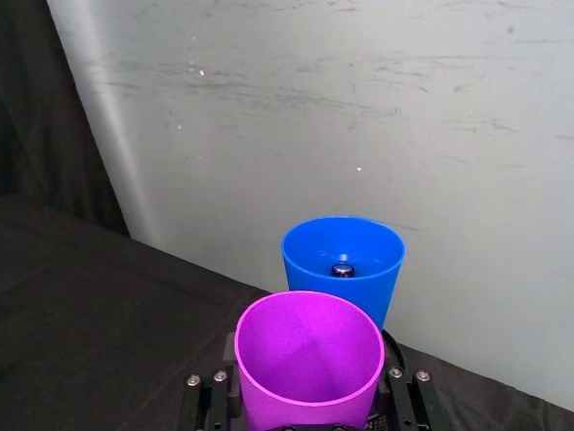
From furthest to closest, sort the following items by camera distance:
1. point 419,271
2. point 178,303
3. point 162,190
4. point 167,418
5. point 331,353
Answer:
1. point 162,190
2. point 419,271
3. point 178,303
4. point 167,418
5. point 331,353

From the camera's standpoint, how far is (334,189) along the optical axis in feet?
2.21

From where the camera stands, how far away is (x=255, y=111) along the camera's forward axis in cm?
68.7

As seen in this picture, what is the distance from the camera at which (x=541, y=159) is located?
1.614 feet

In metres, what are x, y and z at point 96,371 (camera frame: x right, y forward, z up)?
(-0.175, 0.343, -0.143)

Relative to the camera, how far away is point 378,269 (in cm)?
21.8

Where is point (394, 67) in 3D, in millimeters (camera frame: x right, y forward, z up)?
(149, 535, 203)

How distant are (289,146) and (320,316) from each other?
0.56m

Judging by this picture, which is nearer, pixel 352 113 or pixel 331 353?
pixel 331 353

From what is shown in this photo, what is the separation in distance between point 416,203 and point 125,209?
789 millimetres

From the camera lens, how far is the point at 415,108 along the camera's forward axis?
0.54 m

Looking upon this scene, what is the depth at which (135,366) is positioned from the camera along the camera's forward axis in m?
0.35

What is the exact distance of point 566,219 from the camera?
50.7cm

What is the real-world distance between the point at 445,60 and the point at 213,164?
1.567 feet

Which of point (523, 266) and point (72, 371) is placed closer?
point (72, 371)

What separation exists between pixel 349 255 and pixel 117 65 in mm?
791

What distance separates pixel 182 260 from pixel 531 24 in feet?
1.63

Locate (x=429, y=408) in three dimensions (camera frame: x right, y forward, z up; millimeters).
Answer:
(45, 122, -61)

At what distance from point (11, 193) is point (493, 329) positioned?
0.89m

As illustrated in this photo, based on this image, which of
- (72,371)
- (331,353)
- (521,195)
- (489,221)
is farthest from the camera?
(489,221)

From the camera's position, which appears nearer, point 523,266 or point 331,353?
point 331,353

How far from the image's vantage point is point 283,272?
2.774 ft

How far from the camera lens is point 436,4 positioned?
0.48 m
